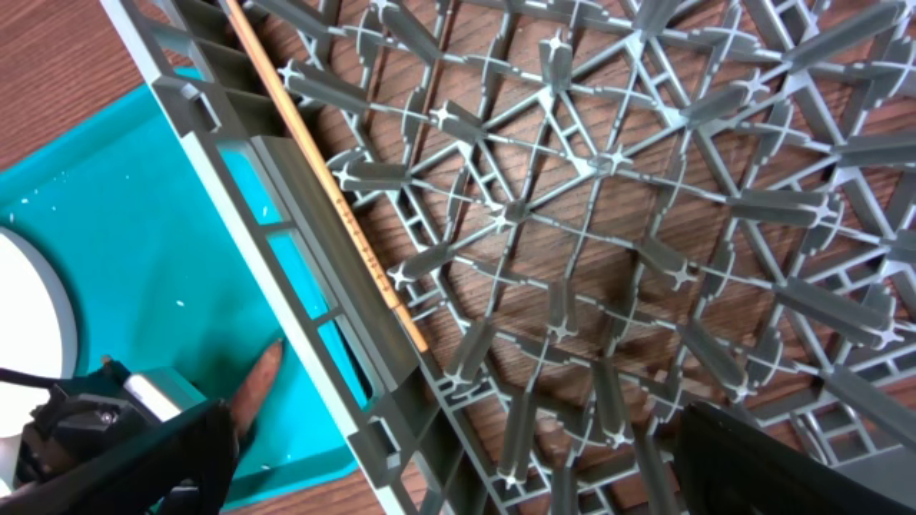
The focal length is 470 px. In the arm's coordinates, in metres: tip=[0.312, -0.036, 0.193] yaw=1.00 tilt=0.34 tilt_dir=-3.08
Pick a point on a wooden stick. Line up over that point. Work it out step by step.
Wooden stick: at (252, 47)
Spot straight below the gripper: (520, 263)
Offset right in the picture: about -0.164 m
Offset up in the picture: about 0.130 m
Picture right, in the arm's axes = (cos(yaw), sin(yaw)) = (cos(1.00), sin(1.00)) = (0.540, 0.841)
Picture up, in the arm's axes = (-sin(yaw), cos(yaw)) = (-0.841, 0.540)
Move = offset right * picture right + offset up * picture up = -0.164 * (0.540, 0.841) + 0.130 * (-0.841, 0.540) = (-0.198, -0.068) m
Target = tip + move = (0.312, -0.036) + (-0.198, -0.068) = (0.114, -0.104) m
Length of the move = sqrt((-0.198)^2 + (-0.068)^2) = 0.209 m
Lined up already (within 0.02 m)? 0.209 >= 0.02, so no
